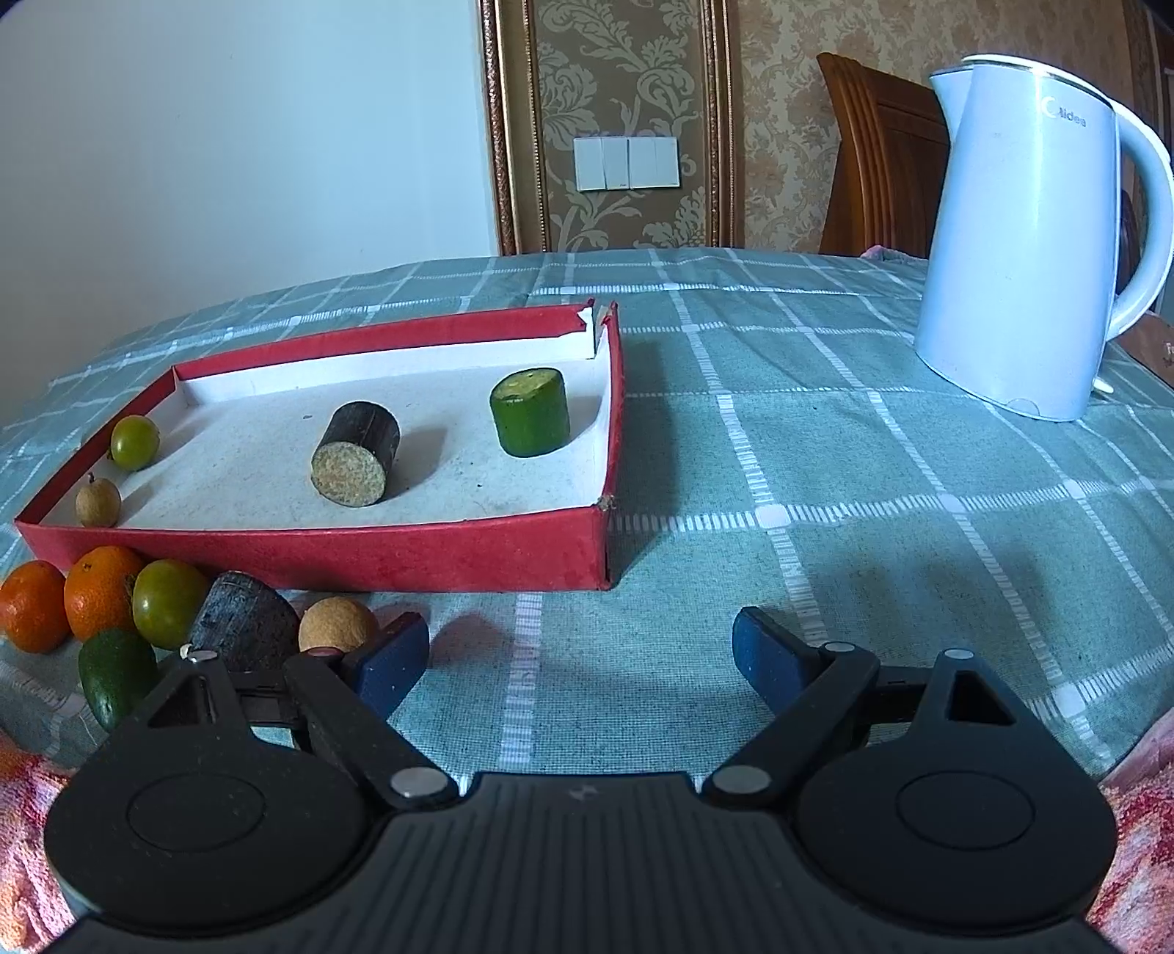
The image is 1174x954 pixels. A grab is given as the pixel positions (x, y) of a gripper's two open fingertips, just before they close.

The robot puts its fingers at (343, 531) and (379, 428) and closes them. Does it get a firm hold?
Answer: Yes

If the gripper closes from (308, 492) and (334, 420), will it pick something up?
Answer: No

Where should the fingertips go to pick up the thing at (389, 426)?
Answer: [[303, 476], [445, 458]]

